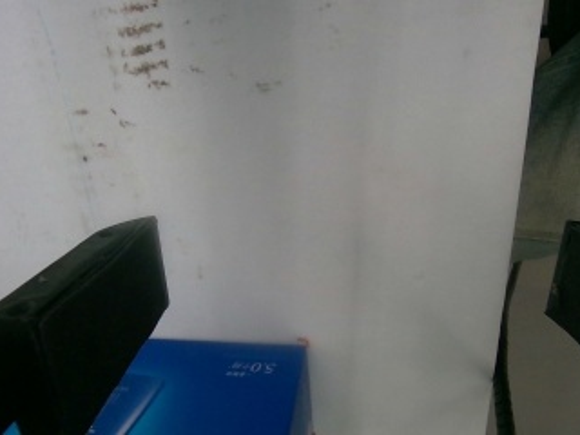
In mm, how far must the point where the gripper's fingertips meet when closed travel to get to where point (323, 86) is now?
157

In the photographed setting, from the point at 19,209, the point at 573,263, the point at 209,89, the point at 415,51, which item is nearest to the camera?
the point at 573,263

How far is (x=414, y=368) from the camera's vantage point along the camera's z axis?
29.8 cm

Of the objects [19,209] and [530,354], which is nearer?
[19,209]

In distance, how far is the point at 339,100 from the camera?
0.798ft

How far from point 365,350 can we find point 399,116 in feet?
0.577

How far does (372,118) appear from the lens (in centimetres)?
24.4

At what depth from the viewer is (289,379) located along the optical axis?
0.892 ft

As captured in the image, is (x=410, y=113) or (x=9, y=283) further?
(x=9, y=283)

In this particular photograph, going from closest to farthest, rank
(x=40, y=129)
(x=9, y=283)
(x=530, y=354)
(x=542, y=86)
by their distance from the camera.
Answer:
(x=40, y=129) → (x=9, y=283) → (x=542, y=86) → (x=530, y=354)

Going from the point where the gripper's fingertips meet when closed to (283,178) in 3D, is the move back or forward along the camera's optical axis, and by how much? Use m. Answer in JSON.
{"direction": "forward", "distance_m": 0.153}

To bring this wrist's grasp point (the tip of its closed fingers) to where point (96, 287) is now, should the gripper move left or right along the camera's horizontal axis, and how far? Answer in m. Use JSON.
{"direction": "left", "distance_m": 0.051}

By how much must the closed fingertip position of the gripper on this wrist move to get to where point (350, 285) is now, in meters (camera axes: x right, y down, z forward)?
(0.027, 0.042, 0.171)

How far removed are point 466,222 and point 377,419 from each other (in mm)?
183

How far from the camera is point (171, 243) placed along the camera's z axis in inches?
11.66

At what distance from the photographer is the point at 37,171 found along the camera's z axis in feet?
0.968

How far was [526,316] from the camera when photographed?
97.4 centimetres

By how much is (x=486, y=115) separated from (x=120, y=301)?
9.08 inches

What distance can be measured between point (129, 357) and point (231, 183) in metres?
0.199

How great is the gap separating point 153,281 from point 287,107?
0.185 metres

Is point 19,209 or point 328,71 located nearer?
point 328,71

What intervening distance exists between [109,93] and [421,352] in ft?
0.941

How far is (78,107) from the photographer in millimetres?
274

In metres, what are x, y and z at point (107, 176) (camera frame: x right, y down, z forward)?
(-0.128, -0.029, 0.287)

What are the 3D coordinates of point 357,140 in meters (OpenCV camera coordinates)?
(0.044, -0.049, 0.249)

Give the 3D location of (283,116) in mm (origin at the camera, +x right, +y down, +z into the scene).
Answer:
(-4, -64, 252)

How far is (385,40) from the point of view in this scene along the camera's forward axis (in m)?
0.228
